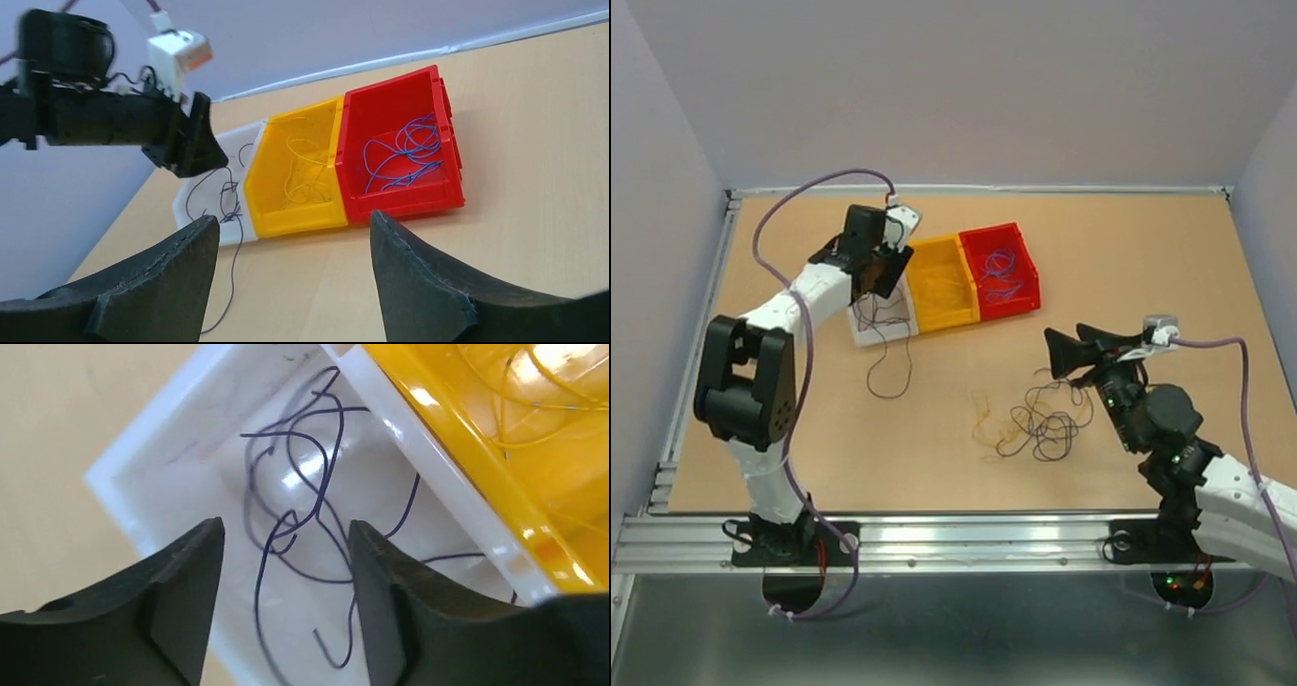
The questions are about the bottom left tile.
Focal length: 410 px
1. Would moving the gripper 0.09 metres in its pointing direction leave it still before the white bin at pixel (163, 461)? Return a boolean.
False
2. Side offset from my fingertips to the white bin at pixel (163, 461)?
Left: 2.4 inches.
